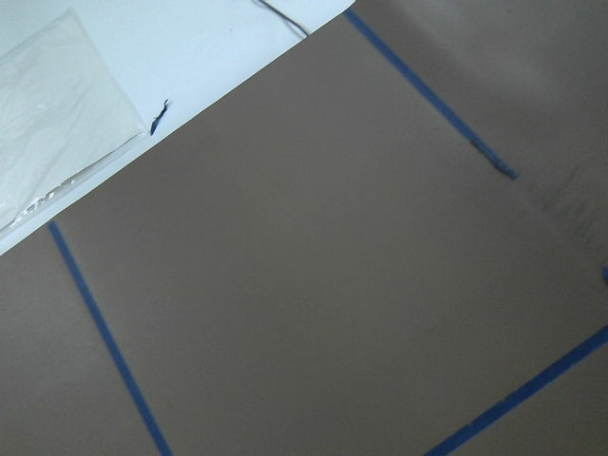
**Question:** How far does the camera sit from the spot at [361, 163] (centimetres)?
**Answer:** 43.4 cm.

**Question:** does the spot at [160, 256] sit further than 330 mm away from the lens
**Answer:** Yep.

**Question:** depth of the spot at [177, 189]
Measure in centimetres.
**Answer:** 46.6 cm.

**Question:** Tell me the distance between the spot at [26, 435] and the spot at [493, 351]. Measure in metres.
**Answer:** 0.445 m.

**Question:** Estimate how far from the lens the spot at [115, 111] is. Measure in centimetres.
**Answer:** 63.6 cm.

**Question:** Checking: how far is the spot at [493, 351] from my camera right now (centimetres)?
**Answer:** 36.7 cm.

